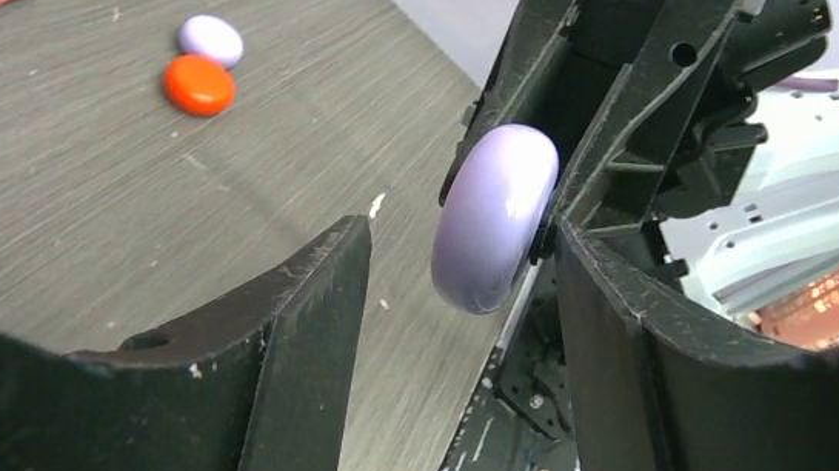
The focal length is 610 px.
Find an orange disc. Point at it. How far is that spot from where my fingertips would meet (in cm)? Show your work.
Where the fingertips would meet: at (459, 231), depth ~ 14.9 cm
Orange disc: at (199, 86), depth ~ 43.6 cm
Ahead = object depth - fingertip depth = 43.6 - 14.9 = 28.7 cm
Right of the fingertips ~ -19.3 cm
Down from the fingertips ~ -7.2 cm
Total distance = sqrt(ahead**2 + right**2 + down**2) = sqrt(28.7**2 + (-19.3)**2 + (-7.2)**2) = 35.3 cm
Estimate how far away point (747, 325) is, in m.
0.833
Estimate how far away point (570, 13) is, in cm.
20.0
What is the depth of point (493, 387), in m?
0.473
